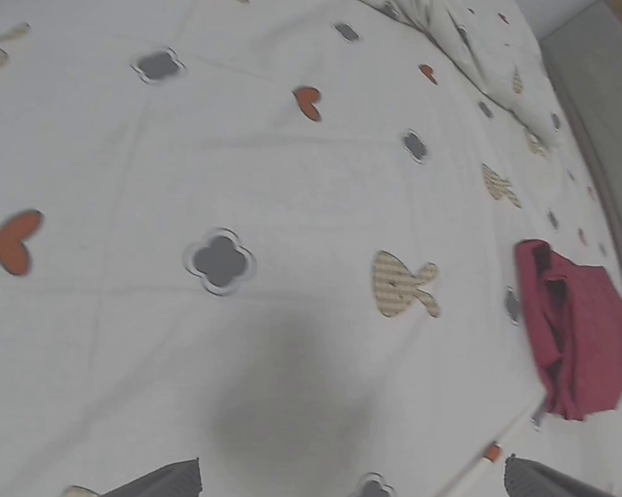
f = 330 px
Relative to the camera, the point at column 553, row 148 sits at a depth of 64.5 cm.
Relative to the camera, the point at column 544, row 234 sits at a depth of 46.3 cm.
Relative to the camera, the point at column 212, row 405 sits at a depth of 18.8 cm.
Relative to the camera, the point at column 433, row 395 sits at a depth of 25.7 cm.
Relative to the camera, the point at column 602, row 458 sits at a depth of 35.0 cm.
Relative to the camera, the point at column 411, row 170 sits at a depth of 35.6 cm.
